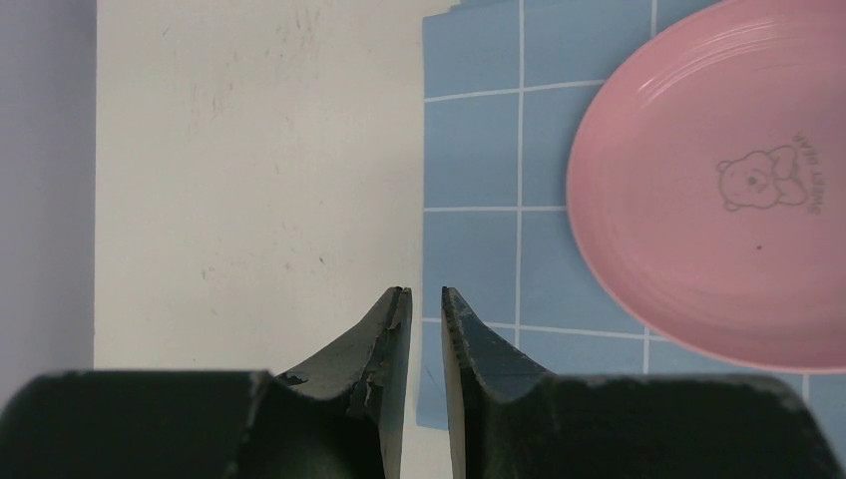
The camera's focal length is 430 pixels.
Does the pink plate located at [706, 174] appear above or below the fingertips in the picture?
above
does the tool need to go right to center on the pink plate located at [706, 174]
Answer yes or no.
yes
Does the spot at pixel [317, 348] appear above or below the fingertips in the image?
below
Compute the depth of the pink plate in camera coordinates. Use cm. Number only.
25.2
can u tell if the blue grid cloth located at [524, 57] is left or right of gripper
right
